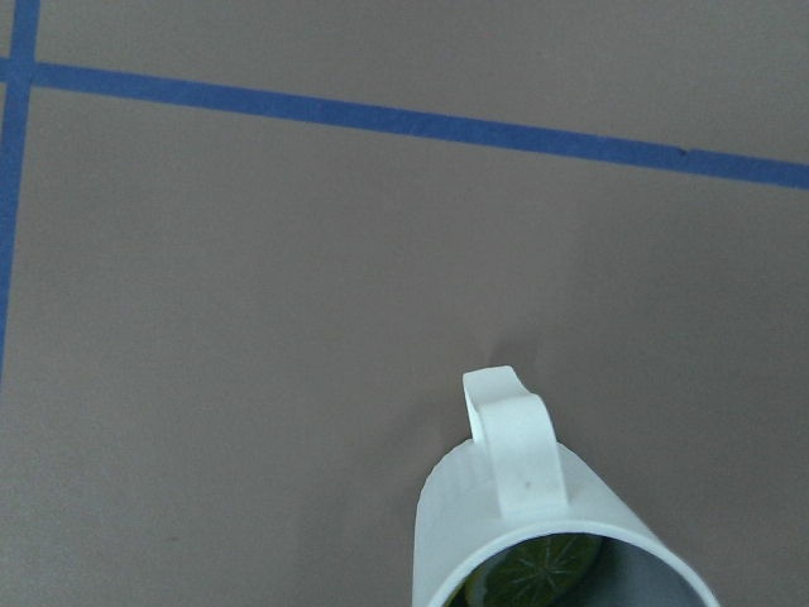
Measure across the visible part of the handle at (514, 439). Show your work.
Actual size ≈ 1.9 cm
Edges: (484, 447), (552, 430)
Apparent size = sqrt((552 - 484)^2 + (447 - 430)^2) = 70 px
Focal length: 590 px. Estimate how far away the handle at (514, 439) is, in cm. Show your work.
Distance = focal length * actual size / apparent size = 590 * 1.9 / 70 = 16.0 cm
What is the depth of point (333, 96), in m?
0.235
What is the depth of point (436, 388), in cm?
24.1
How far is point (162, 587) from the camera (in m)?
0.249
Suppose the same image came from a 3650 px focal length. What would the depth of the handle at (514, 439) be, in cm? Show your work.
Distance = focal length * actual size / apparent size = 3650 * 1.9 / 70 = 99.1 cm
